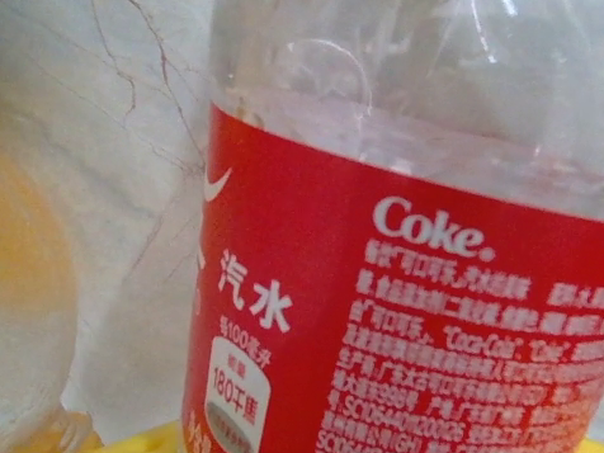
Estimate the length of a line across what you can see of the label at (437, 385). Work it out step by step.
Real span ≈ 4.8 cm
Edge pixels: (193, 319), (586, 425)
Apparent span = √((586 − 193)² + (425 − 319)²) = 407 px
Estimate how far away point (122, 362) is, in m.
0.131
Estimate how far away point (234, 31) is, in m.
0.093
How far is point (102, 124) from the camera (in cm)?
10.5
